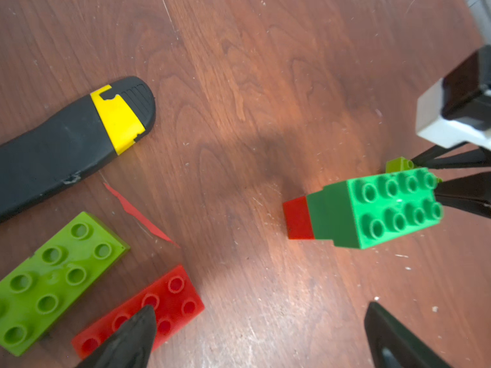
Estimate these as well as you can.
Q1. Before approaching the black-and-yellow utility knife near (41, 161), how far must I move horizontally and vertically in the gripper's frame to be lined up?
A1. left: 5.0 in / up: 1.7 in

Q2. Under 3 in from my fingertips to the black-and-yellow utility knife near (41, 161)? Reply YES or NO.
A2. NO

